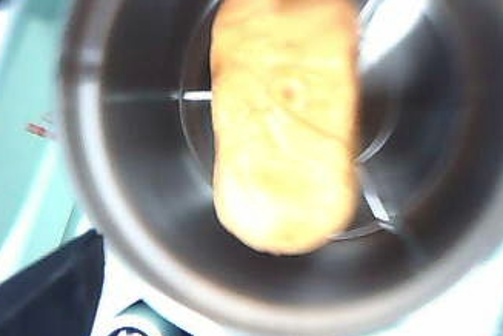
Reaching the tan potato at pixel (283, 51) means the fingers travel 1 centimeter left, 0 centimeters up and 10 centimeters forward.
